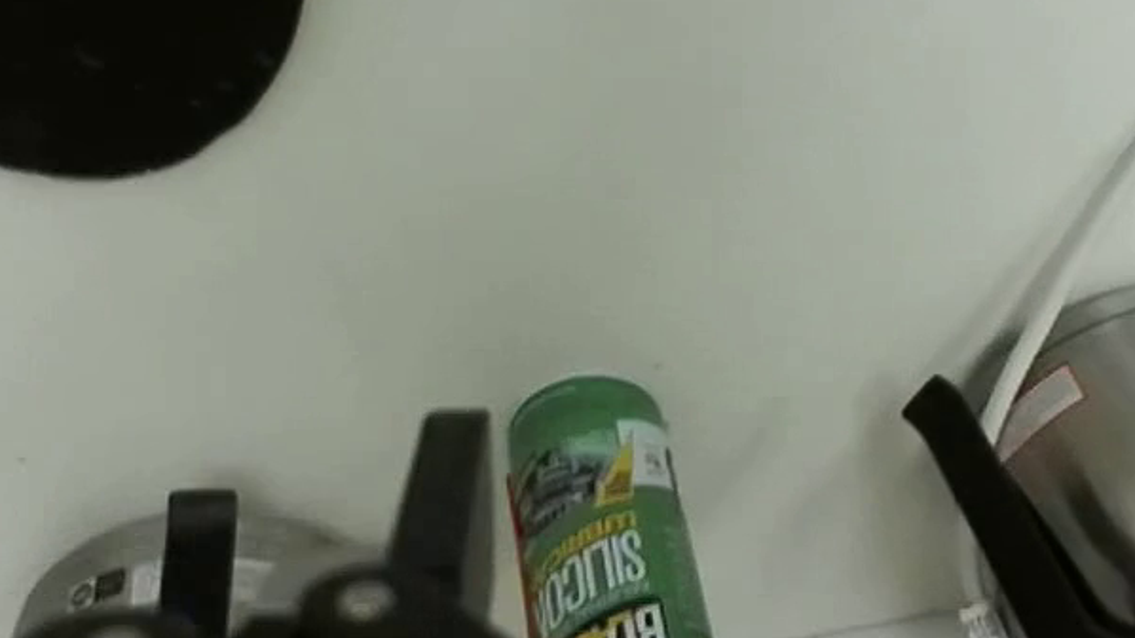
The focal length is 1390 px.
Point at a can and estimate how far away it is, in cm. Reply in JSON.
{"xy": [595, 498], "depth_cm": 50.9}
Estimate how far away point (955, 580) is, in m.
0.688
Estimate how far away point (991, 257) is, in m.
0.549
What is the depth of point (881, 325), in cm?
56.6
